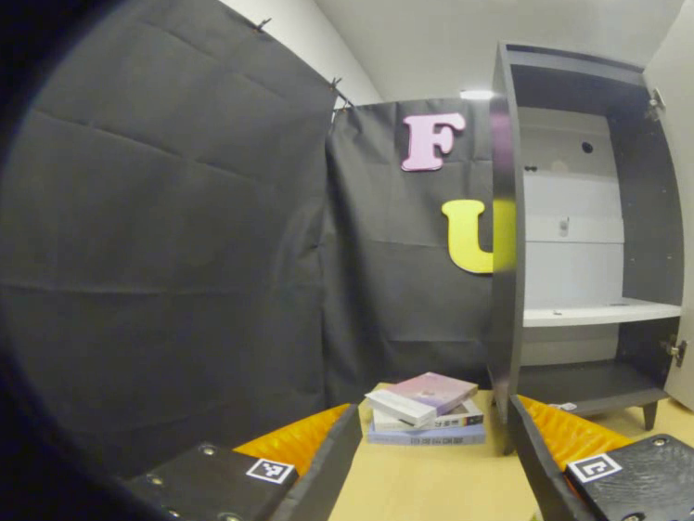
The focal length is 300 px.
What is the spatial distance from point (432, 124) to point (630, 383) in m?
1.289

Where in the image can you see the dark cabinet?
(505, 218)

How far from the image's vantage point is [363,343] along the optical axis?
3.557 feet

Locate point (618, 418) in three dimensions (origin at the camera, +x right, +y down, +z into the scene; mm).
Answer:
(567, 437, 363)

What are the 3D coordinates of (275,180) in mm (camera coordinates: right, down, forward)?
(-260, -302, 974)

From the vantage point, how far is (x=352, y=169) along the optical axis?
1.199 m

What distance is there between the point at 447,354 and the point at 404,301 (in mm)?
267

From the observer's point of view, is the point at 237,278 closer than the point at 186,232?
No

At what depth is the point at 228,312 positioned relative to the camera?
0.783 metres

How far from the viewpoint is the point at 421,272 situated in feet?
3.393

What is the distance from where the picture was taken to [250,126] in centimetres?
84.6

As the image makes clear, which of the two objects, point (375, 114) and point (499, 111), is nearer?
point (499, 111)

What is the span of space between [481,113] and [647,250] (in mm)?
991

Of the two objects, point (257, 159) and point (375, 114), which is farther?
point (375, 114)

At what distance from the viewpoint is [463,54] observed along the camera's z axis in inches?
73.53

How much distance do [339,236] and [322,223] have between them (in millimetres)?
89

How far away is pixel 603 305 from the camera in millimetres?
455

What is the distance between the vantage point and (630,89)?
1.028 ft
